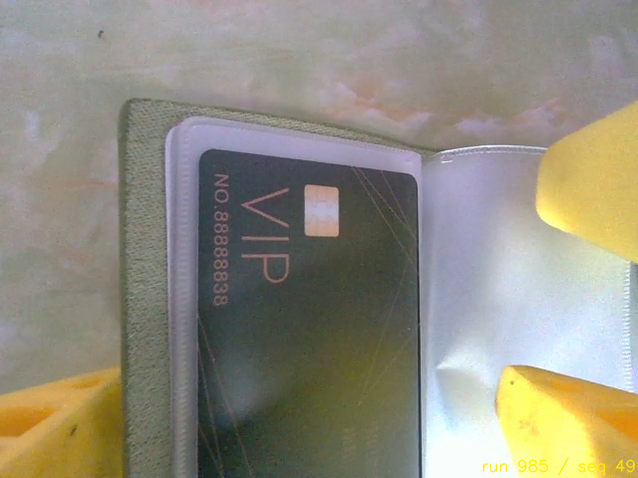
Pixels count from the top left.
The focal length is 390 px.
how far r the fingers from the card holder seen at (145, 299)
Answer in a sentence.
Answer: The card holder seen at (145, 299) lies roughly 45 millimeters from the fingertips.
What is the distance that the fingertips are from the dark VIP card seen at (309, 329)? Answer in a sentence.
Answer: The gap between the jaw tips and the dark VIP card seen at (309, 329) is about 17 millimeters.
